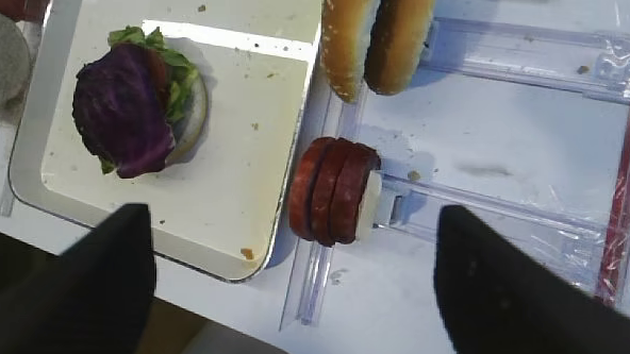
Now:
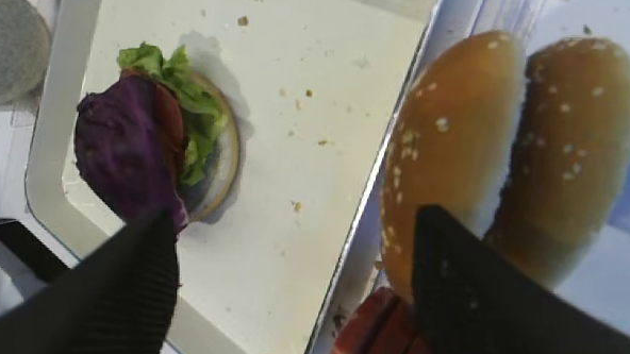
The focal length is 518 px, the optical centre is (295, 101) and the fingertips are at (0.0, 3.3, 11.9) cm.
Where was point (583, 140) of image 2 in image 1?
out of view
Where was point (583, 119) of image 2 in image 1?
out of view
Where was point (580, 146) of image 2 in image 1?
out of view
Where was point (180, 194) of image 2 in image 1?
[168, 122]
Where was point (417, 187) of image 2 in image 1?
out of view
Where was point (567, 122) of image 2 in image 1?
out of view
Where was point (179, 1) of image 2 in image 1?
[148, 5]
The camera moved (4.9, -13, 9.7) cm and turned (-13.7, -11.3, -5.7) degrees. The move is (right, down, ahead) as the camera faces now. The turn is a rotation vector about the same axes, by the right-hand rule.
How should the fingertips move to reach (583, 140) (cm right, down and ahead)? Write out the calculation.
In image 1: out of view, so can't triangulate
Depth by eye: about 13.6 cm
Right of the camera = (x - centre x) * depth / focal length = (583 - 295) * 13.6 / 518 = 7.6 cm
Down from the camera = (y - centre y) * depth / focal length = (140 - 101) * 13.6 / 518 = 1.0 cm
From the fingertips = (right, down, depth) - fingertips = (7.6, 1.0, 13.6) - (0.0, 3.3, 11.9) = (7.6, -2.3, 1.7) cm
Is that point where the fingertips would close? no
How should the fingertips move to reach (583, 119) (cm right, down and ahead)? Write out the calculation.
In image 1: out of view, so can't triangulate
Depth by eye: about 13.8 cm
Right of the camera = (x - centre x) * depth / focal length = (583 - 295) * 13.8 / 518 = 7.7 cm
Down from the camera = (y - centre y) * depth / focal length = (119 - 101) * 13.8 / 518 = 0.5 cm
From the fingertips = (right, down, depth) - fingertips = (7.7, 0.5, 13.8) - (0.0, 3.3, 11.9) = (7.7, -2.8, 1.9) cm
Is that point where the fingertips would close? no
